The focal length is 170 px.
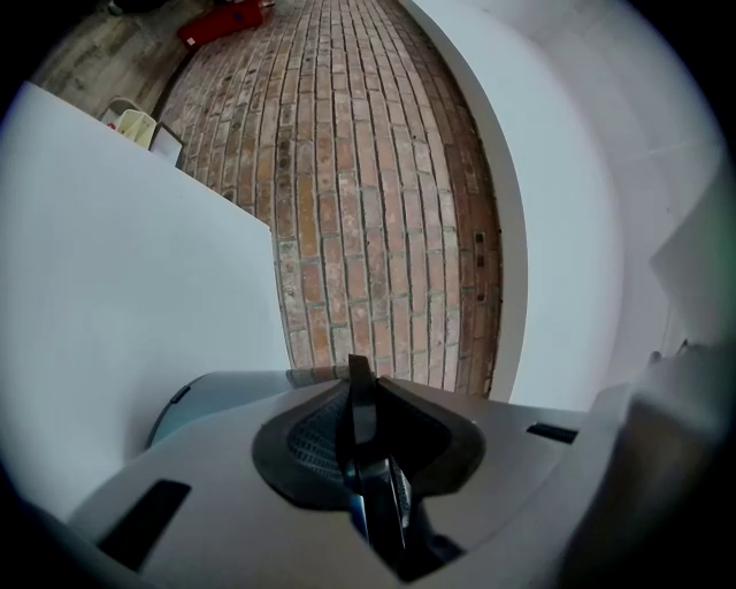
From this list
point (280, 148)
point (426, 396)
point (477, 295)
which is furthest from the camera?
point (477, 295)

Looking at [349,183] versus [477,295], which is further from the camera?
[477,295]

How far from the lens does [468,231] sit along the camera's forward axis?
483 millimetres

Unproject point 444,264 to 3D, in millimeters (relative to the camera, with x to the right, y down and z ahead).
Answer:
(241, -87, 485)

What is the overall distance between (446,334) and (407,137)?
63.8 cm

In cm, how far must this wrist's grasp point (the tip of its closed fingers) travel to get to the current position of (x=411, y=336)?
41.6

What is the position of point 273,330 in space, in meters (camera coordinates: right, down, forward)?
(-0.218, 0.091, 0.392)

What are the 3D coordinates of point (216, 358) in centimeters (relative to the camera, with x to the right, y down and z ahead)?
(-20.4, 9.1, 19.3)

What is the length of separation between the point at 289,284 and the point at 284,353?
188mm

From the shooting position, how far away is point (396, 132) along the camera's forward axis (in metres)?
0.426

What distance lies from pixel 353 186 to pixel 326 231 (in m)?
0.148

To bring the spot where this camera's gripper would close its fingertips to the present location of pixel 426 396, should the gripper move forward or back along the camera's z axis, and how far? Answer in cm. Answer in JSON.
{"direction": "back", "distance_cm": 3.5}

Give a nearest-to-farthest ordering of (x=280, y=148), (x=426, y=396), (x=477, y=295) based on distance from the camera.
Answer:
(x=426, y=396)
(x=280, y=148)
(x=477, y=295)

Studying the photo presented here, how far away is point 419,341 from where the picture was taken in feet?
1.645

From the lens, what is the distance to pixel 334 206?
1.417ft

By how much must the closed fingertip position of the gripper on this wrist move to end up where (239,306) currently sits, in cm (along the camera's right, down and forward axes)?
(-22.5, -3.0, 16.0)

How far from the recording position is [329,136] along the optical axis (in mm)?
407

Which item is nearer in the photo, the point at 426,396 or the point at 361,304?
the point at 426,396

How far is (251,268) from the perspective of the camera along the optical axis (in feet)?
1.038

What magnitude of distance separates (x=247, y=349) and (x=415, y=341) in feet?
1.417

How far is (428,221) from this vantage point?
1.528 feet

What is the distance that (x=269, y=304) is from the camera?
0.392m

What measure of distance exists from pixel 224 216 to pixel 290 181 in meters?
0.263

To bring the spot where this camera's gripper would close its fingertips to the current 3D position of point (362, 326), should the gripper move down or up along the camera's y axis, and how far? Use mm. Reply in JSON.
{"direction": "down", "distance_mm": 37}

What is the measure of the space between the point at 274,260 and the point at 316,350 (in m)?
0.271

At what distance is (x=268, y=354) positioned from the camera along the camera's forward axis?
349mm
